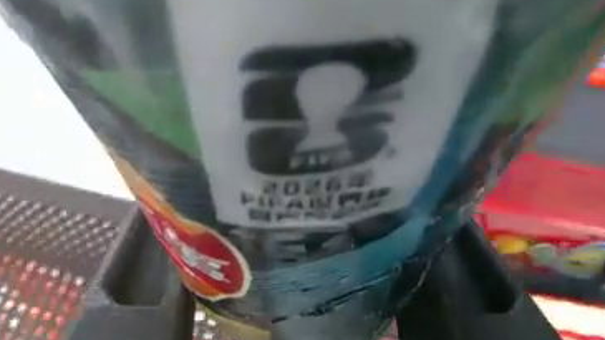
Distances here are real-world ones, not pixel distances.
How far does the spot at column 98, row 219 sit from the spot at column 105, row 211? 0.4 in
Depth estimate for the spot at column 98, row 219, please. 14.2 in
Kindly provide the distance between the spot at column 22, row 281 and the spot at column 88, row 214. 3.7 in
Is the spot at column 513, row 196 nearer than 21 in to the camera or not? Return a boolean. true
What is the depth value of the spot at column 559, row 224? 13.2 in
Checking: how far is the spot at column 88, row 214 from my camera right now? 14.2 in
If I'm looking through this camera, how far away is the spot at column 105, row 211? 14.0 in
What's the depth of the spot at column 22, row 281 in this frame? 15.6 in
